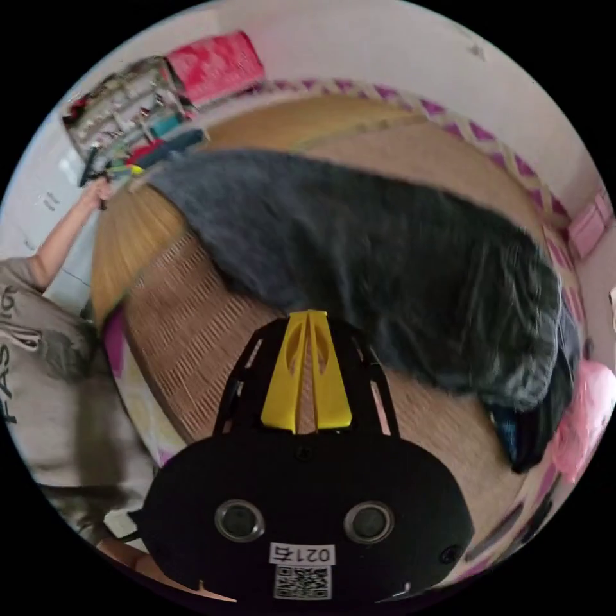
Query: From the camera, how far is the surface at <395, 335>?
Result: 426 millimetres
